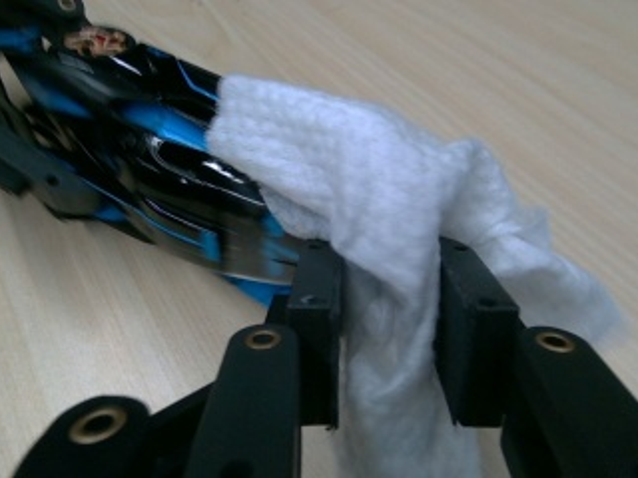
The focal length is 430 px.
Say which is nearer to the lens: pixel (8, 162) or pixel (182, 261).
pixel (8, 162)
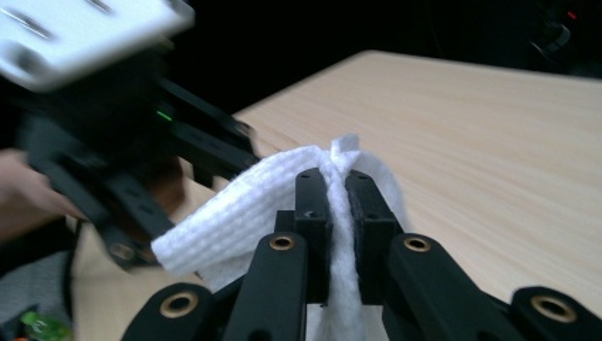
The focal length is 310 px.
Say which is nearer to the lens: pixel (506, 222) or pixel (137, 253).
pixel (137, 253)
